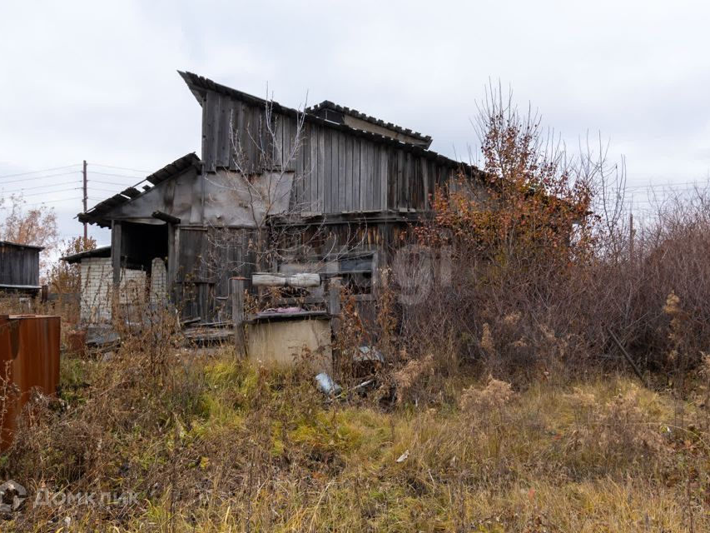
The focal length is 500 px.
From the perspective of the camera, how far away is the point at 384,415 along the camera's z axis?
5.15m

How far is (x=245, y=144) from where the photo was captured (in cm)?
1287

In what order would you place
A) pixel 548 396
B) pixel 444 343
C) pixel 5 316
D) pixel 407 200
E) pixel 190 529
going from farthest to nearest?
1. pixel 407 200
2. pixel 444 343
3. pixel 548 396
4. pixel 5 316
5. pixel 190 529

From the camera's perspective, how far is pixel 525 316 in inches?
271

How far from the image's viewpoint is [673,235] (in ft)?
26.8

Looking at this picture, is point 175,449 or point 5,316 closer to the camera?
point 175,449

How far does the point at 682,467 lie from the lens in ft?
12.0

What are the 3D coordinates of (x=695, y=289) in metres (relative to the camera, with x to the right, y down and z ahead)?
(4.85, 0.32, 6.94)

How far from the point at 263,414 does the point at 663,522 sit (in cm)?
306

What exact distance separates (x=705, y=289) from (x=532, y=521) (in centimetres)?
561

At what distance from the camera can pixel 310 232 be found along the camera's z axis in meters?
12.4

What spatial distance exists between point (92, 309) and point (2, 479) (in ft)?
18.1

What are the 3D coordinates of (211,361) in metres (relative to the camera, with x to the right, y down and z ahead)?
(-1.77, 1.18, 6.18)

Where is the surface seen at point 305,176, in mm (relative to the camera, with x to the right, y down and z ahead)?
(-1255, -2292, 12740)

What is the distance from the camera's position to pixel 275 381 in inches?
228

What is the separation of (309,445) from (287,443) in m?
0.22

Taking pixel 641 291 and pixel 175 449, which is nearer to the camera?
pixel 175 449

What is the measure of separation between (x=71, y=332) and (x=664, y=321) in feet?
27.0

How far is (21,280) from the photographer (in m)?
25.1

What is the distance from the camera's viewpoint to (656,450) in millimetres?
3607

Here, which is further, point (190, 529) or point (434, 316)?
point (434, 316)

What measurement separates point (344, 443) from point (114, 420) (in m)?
1.96

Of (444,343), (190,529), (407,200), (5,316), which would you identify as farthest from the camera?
(407,200)
